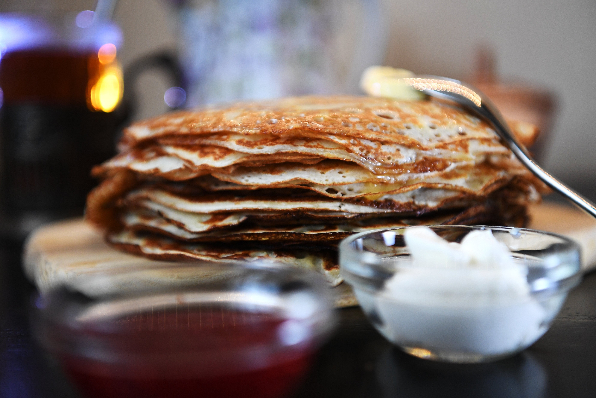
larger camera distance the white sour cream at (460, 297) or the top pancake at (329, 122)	top pancake
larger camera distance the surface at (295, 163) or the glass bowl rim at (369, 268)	surface at (295, 163)
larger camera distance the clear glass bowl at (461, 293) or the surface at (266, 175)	surface at (266, 175)
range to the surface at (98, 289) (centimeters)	28.9
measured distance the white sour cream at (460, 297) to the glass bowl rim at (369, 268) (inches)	1.3
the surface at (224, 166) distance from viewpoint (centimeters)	35.1
